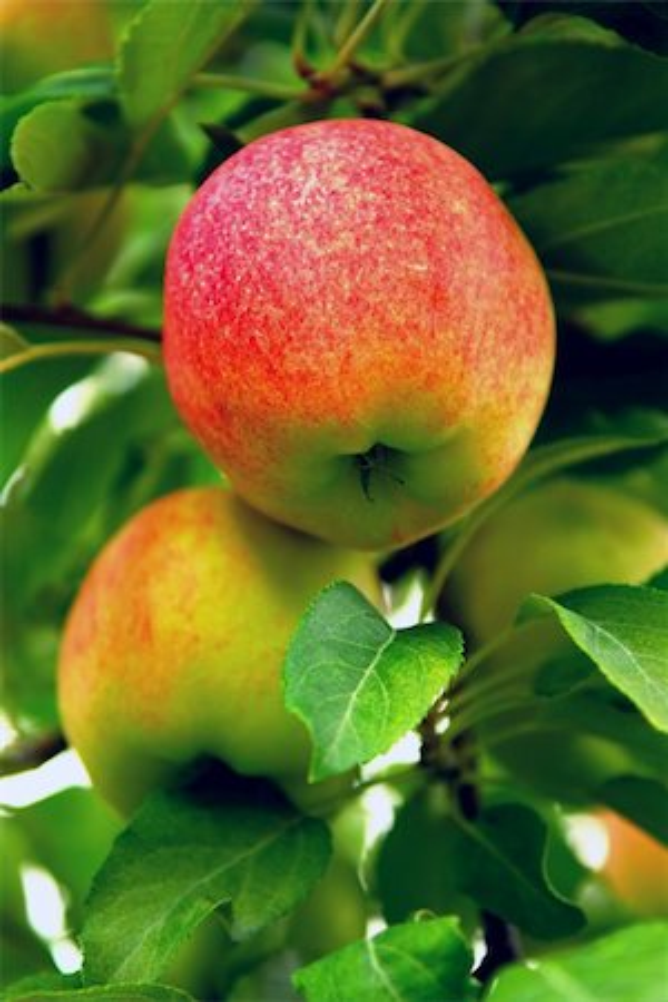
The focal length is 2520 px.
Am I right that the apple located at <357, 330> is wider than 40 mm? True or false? True
